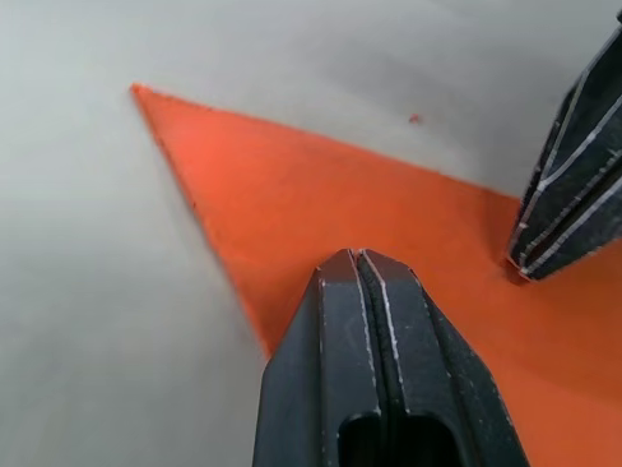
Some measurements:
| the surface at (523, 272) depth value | 4.1 in |
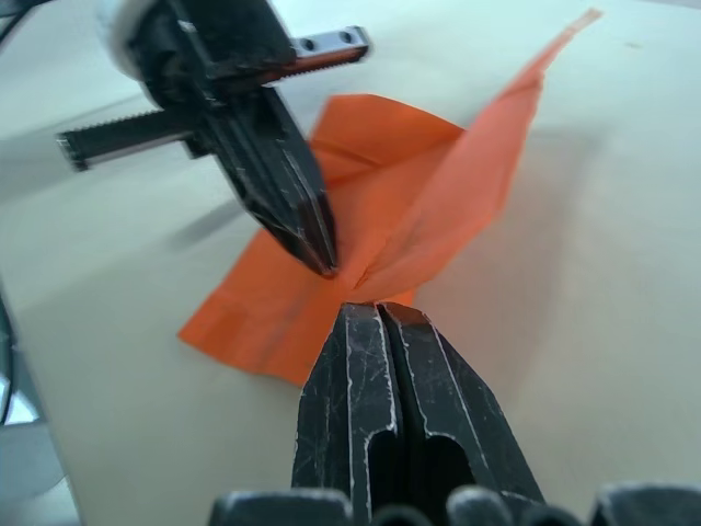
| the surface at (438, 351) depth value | 2.9 in |
